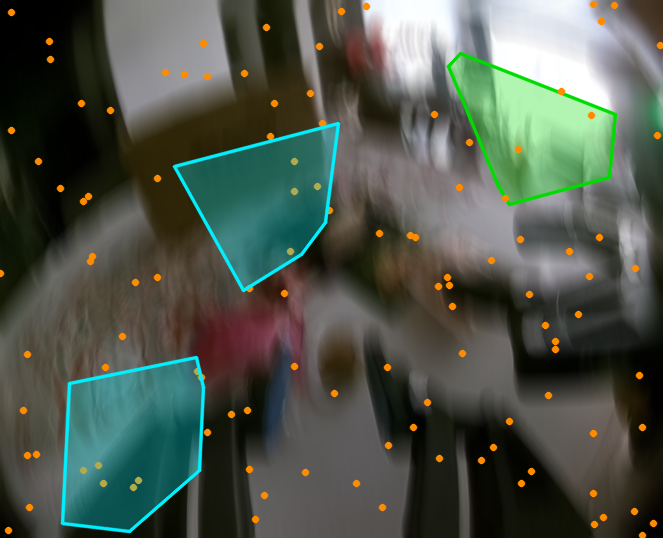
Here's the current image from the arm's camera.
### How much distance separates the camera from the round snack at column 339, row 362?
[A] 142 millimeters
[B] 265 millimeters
A

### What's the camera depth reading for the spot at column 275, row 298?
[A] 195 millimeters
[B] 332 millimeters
A

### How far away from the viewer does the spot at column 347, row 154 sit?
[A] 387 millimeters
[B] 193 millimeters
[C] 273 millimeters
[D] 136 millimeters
A

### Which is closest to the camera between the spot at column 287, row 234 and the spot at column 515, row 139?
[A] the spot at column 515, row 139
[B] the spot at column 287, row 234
B

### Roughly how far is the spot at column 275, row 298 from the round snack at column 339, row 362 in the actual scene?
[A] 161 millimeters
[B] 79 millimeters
B

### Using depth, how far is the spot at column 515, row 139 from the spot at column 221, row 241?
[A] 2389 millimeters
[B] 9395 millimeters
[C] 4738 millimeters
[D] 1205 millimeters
A

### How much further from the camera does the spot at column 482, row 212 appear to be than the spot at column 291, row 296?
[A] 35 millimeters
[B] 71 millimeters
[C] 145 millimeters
B

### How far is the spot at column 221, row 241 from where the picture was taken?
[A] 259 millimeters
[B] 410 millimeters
A

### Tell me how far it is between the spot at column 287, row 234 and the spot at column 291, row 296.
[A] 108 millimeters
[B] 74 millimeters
B

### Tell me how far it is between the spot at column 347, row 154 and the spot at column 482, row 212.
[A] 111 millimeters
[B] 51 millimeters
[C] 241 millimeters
C

